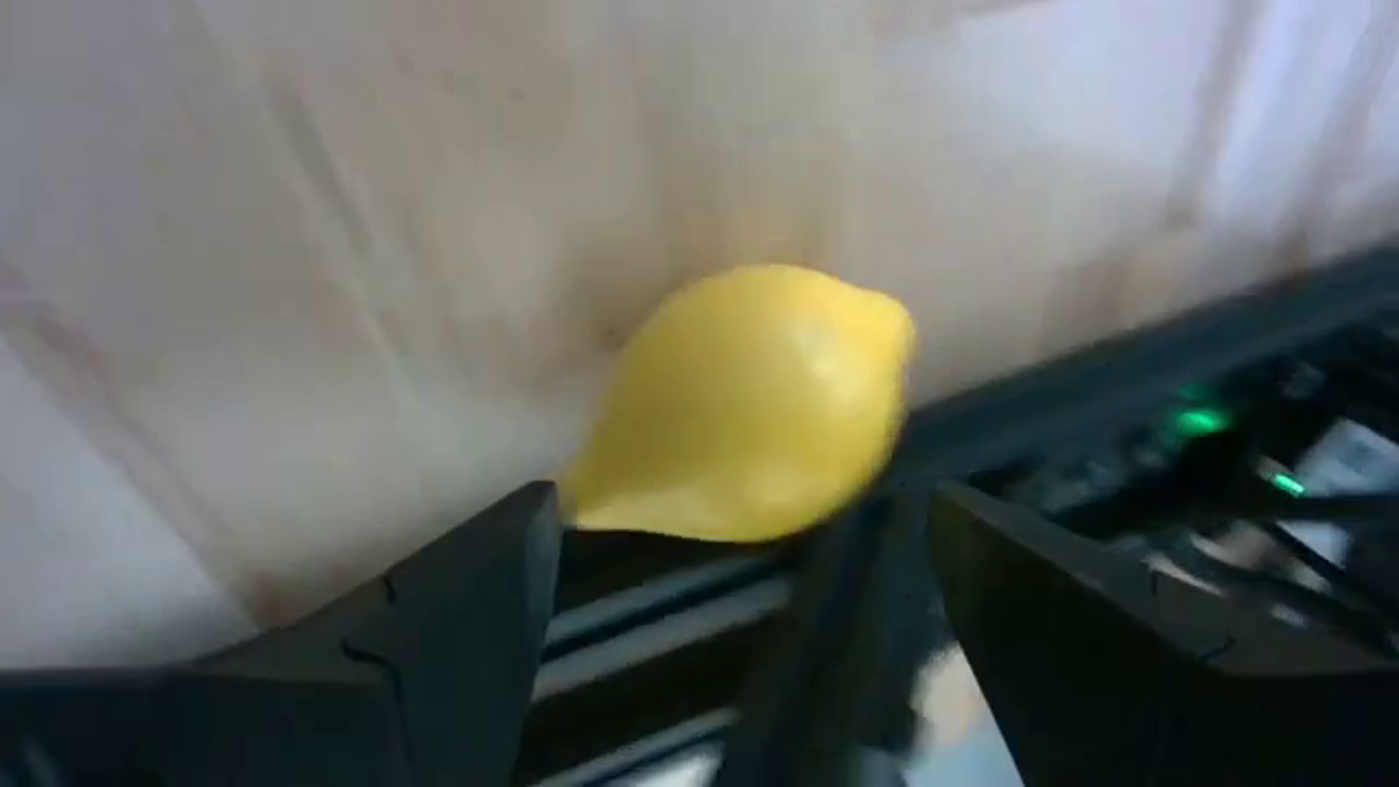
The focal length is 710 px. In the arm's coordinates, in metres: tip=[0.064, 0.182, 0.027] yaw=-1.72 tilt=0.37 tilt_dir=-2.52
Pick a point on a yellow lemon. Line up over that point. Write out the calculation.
Yellow lemon: pixel (744, 405)
Going straight down, the gripper lands at: (758, 497)
Error right in the picture ≈ -0.001 m
Error up in the picture ≈ 0.014 m
Picture right, in the arm's axes = (cos(yaw), sin(yaw)) = (cos(-1.72), sin(-1.72)) = (-0.149, -0.989)
Picture up, in the arm's axes = (-sin(yaw), cos(yaw)) = (0.989, -0.149)
Move = error right · picture right + error up · picture up = -0.001 · (-0.149, -0.989) + 0.014 · (0.989, -0.149) = (0.014, -0.001) m
Target = tip + move = (0.064, 0.182) + (0.014, -0.001) = (0.078, 0.181) m
Distance to move = √(0.014² + (-0.001)²) = 0.014 m
Lined up to begin with (within 0.02 m)? 0.014 < 0.02, so yes
